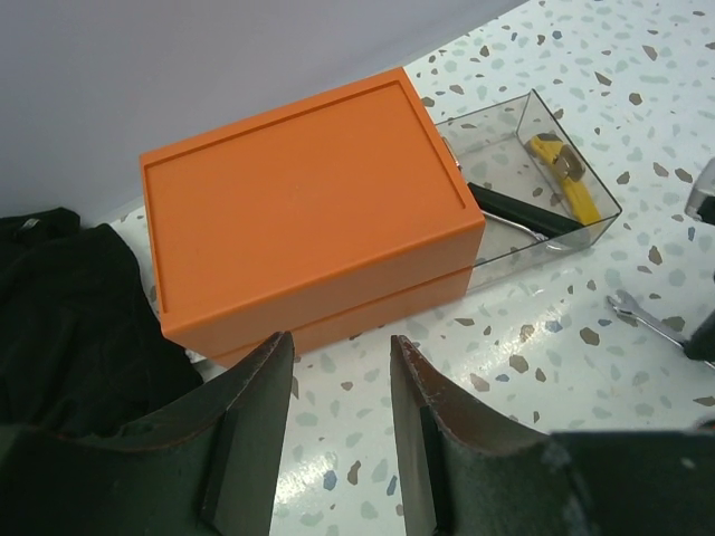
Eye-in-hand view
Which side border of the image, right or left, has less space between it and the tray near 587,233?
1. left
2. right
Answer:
2. right
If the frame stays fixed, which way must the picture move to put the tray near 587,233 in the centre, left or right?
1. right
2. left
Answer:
2. left
